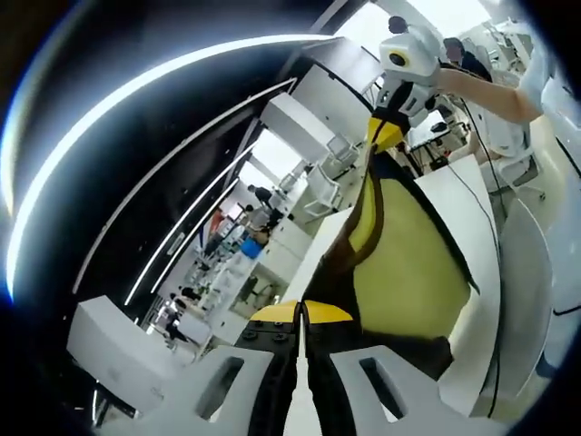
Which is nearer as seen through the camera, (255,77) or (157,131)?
(157,131)

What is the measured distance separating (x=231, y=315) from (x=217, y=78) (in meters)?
3.530

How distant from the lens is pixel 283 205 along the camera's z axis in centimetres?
361.8

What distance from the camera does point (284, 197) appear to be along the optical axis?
158.39 inches

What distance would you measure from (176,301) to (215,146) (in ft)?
12.311

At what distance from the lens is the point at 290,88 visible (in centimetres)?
445.0

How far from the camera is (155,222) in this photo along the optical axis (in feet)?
11.480

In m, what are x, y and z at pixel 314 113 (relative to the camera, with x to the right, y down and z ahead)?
(0.402, -2.972, 4.946)

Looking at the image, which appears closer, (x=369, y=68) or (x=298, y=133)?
(x=369, y=68)

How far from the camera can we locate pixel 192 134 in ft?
7.927

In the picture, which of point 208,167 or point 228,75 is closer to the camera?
point 228,75

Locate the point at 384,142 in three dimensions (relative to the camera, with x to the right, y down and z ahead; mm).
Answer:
(106, -95, 213)

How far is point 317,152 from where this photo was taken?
14.669 ft

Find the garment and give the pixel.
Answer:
[399,272]

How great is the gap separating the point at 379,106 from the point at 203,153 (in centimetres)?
432.0

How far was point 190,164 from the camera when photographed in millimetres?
3452

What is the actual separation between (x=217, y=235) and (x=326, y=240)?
5270mm

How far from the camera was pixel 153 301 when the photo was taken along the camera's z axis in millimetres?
5548
